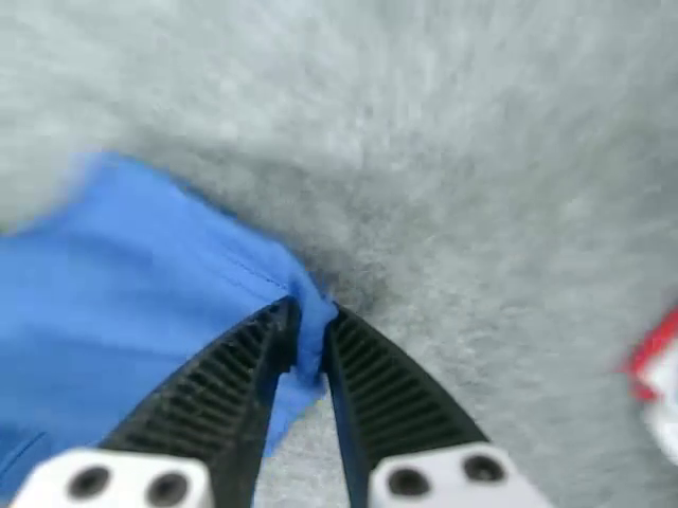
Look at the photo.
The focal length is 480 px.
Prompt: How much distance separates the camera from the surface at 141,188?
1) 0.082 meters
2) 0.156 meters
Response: 2

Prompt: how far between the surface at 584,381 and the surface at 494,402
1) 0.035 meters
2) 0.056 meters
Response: 1

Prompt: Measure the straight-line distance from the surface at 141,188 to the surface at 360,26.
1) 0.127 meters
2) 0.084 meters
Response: 2

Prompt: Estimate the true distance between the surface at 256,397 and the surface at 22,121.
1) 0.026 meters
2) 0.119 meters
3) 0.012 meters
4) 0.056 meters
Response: 2

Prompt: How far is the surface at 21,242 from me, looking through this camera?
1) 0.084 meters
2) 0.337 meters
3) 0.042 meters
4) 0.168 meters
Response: 4

